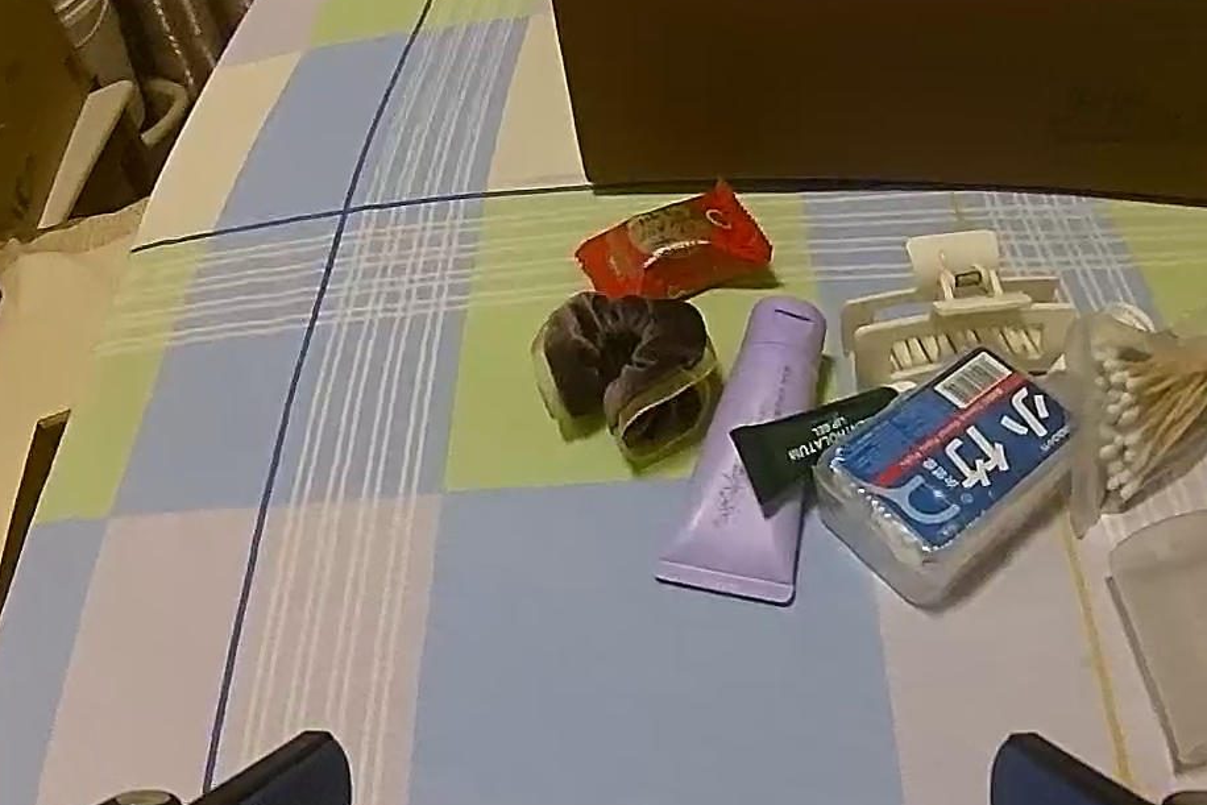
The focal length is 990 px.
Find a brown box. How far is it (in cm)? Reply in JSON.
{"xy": [936, 115], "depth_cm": 38.6}
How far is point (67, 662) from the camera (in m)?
0.316
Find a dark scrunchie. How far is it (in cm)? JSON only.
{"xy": [622, 365], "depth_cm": 34.4}
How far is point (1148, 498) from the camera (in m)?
0.320
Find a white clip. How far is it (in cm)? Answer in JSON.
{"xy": [955, 319], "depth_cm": 33.0}
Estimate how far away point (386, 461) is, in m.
0.357
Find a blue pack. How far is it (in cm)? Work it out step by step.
Position in the image: (942, 471)
Edges: (890, 403), (1015, 540)
Span in the image = √((1015 - 890)² + (540 - 403)²) = 185 px
Physical span ≈ 6.0 cm
Distance from the camera = focal length × physical span / span in the image = 990 × 6.0 / 185 = 32.1 cm
